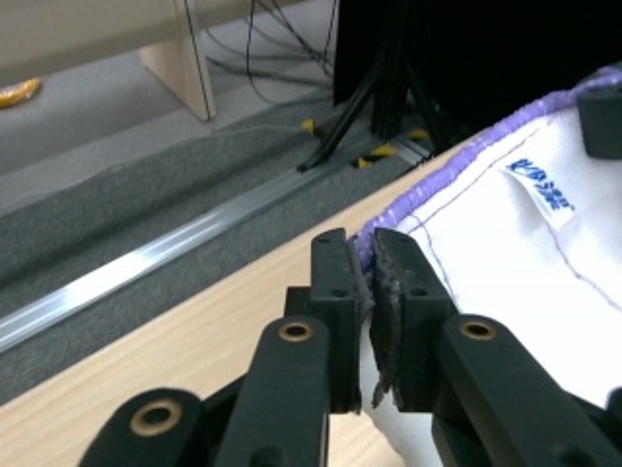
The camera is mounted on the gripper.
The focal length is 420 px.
Which is the more faraway one, pixel <34, 47> or pixel <385, 133>? -> Pixel <385, 133> is the more distant one.
I want to know how far pixel <41, 133> is from pixel <34, 47>. -> Somewhere around 0.472 m.
How far away from the viewer does pixel <411, 407> sit? -> Maybe 0.078 m.
